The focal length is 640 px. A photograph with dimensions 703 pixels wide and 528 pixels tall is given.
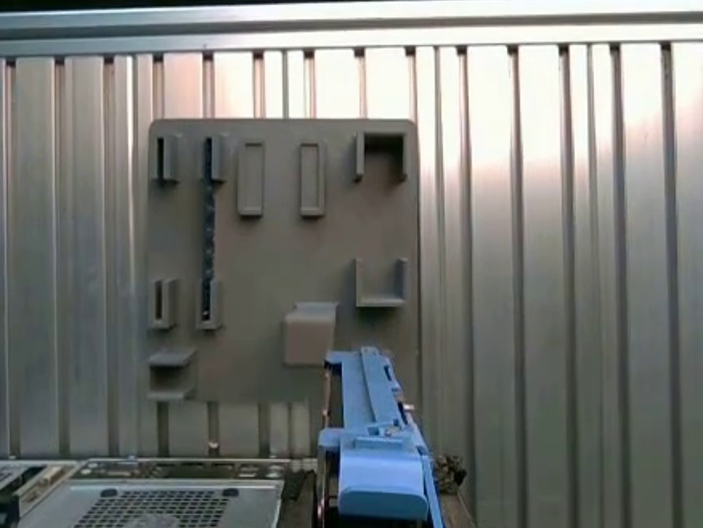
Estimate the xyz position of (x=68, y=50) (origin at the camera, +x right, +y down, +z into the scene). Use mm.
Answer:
(-222, -167, 480)

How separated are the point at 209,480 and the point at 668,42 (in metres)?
0.471

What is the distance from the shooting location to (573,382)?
0.497m

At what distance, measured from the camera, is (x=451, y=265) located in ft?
1.617

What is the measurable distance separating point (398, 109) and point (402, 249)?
0.354ft

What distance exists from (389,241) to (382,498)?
367 millimetres

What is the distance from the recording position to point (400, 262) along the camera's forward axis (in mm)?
470

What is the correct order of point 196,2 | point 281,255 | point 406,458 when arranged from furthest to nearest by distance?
point 196,2 > point 281,255 > point 406,458

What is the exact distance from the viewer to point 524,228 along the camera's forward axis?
0.492 metres

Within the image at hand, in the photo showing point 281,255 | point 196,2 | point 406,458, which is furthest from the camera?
point 196,2

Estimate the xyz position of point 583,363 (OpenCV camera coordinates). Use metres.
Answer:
(0.178, 0.076, 0.496)

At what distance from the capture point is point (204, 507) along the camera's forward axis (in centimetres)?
39.8

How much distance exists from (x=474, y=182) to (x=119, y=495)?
335 mm

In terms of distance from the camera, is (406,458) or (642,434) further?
(642,434)

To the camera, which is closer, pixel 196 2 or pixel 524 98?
pixel 524 98

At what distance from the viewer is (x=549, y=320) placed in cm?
49.5

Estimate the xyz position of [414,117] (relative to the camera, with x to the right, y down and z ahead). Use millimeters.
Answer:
(49, -113, 489)

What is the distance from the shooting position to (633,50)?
486 mm

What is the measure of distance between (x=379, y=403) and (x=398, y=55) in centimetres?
36.4

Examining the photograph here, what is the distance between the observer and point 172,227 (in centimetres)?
48.0

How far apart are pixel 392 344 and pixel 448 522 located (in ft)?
1.176

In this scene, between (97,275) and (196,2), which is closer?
(97,275)

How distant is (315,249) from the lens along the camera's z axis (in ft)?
1.577
